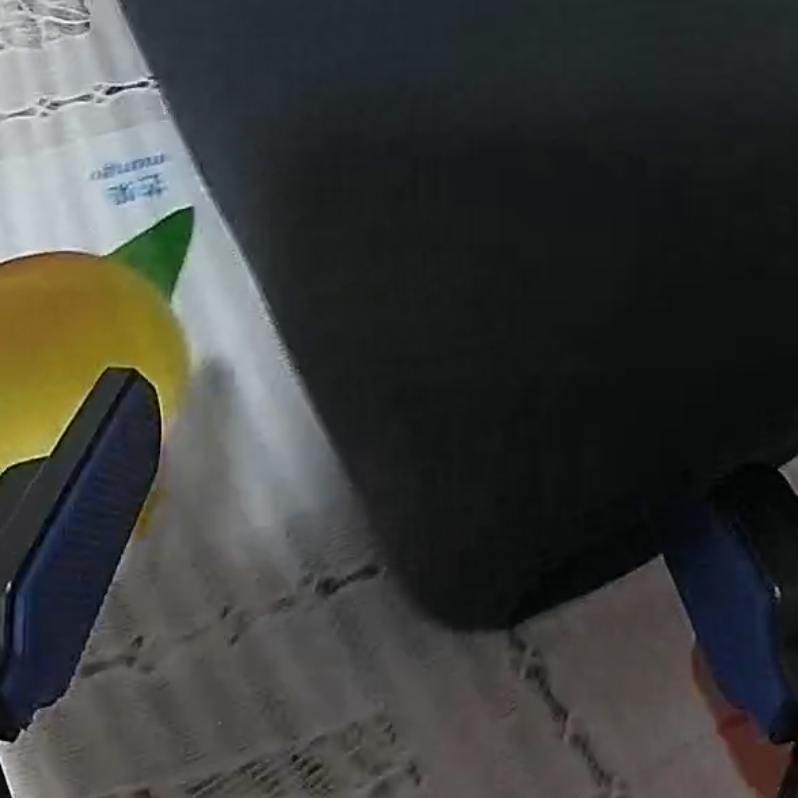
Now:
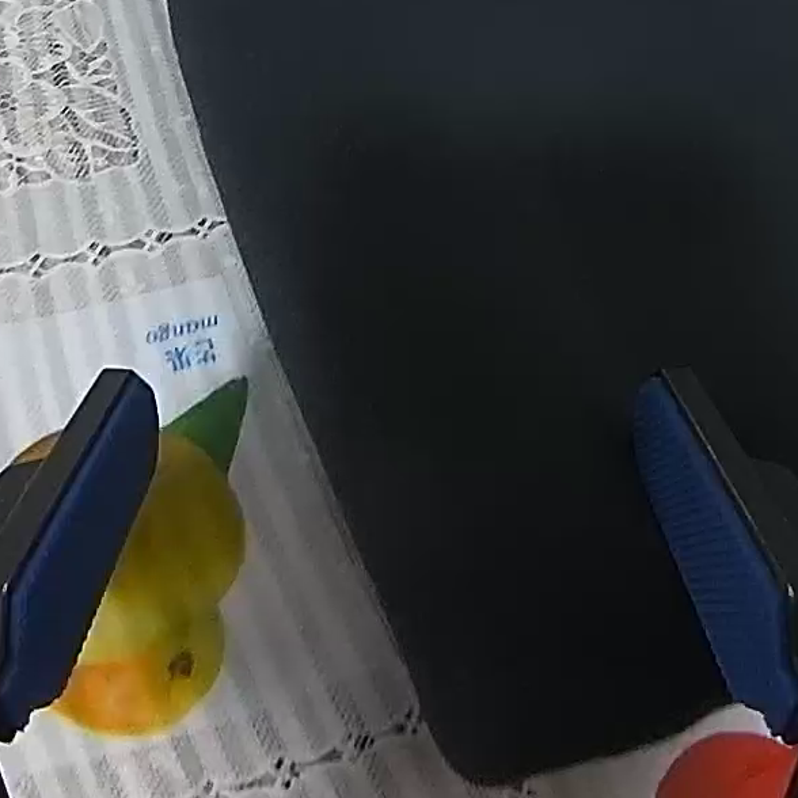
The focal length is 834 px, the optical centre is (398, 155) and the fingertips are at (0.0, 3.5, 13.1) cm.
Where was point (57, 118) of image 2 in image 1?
[13, 1]
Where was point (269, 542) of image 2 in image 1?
[215, 363]
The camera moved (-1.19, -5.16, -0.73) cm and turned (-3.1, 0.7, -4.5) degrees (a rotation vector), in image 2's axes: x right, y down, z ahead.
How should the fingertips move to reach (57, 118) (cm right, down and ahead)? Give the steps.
Same point in image 1: (13, 1)
Lens distortion: too large to triangulate
Depth by eye ≈ 20.9 cm
Right of the camera ≈ -9.1 cm
Down from the camera ≈ -1.0 cm
From the fingertips = (right, down, depth) - fingertips = (-9.1, -1.0, 20.9) - (0.0, 3.5, 13.1) = (-9.1, -4.5, 7.8) cm
Between the fingers? no
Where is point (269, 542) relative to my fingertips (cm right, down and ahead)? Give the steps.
Same point in image 1: (215, 363)
Lens distortion: too large to triangulate
Depth by eye ≈ 15.6 cm
Right of the camera ≈ -2.6 cm
Down from the camera ≈ 7.9 cm
From the fingertips = (right, down, depth) - fingertips = (-2.6, 7.9, 15.6) - (0.0, 3.5, 13.1) = (-2.6, 4.4, 2.5) cm
Between the fingers? no
